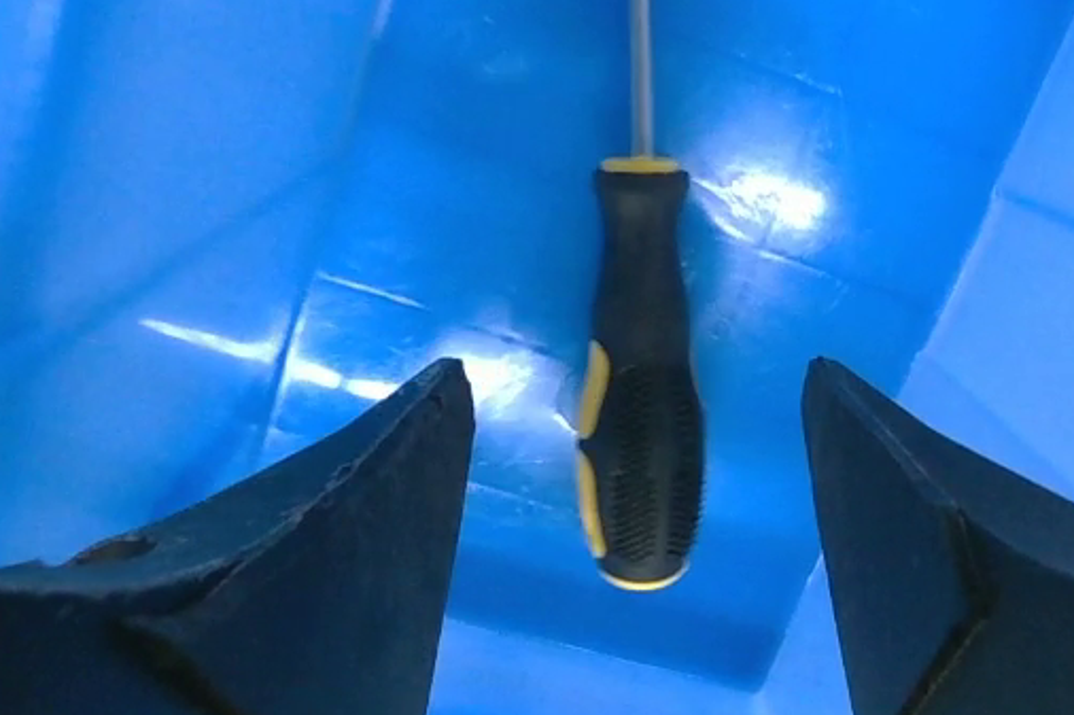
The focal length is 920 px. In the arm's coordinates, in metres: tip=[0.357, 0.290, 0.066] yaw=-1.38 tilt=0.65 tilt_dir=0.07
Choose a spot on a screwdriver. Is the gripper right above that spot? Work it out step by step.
Screwdriver: pixel (637, 465)
Spot straight below the gripper: (629, 331)
Error right in the picture ≈ 0.001 m
Error up in the picture ≈ -0.024 m
Picture right, in the arm's axes = (cos(yaw), sin(yaw)) = (cos(-1.38), sin(-1.38)) = (0.190, -0.982)
Picture up, in the arm's axes = (-sin(yaw), cos(yaw)) = (0.982, 0.190)
Move = error right * picture right + error up * picture up = 0.001 * (0.190, -0.982) + (-0.024) * (0.982, 0.190) = (-0.023, -0.006) m
Goal = tip + move = (0.357, 0.290) + (-0.023, -0.006) = (0.334, 0.284) m
Distance to move = sqrt((-0.023)^2 + (-0.006)^2) = 0.024 m
Lined up (within 0.02 m)? 0.024 >= 0.02, so no
